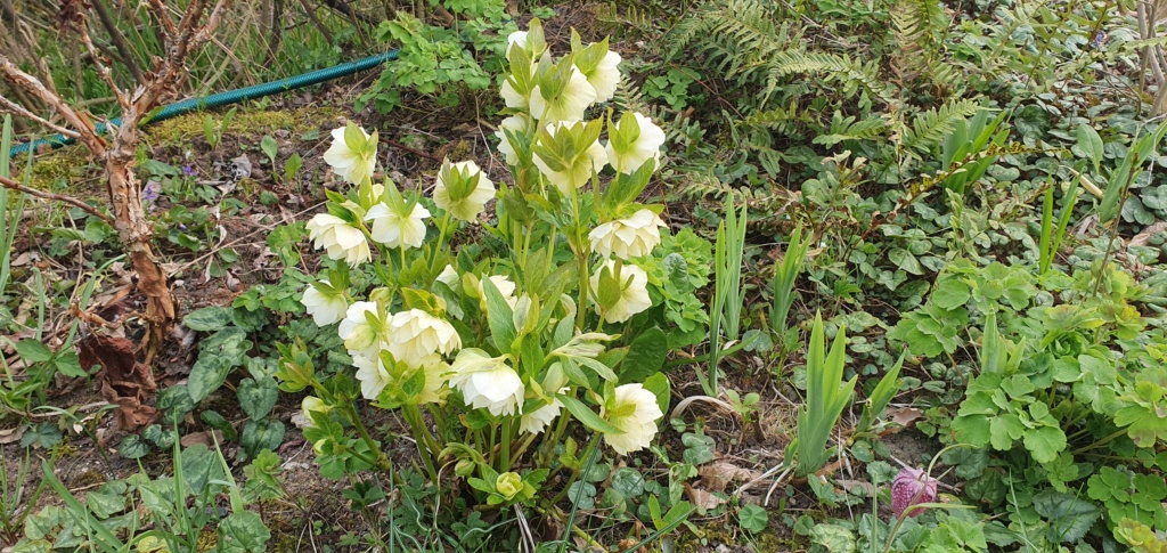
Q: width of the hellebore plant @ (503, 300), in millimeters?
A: About 383 mm.
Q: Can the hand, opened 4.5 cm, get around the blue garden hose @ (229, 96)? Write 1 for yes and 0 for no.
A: 1
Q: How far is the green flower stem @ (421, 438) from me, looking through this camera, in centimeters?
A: About 106.5 cm.
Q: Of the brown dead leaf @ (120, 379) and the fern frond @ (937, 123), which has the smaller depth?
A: The brown dead leaf.
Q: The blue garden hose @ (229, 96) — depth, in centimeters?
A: About 182.3 cm.
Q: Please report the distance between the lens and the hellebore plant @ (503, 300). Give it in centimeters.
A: About 91.0 cm.
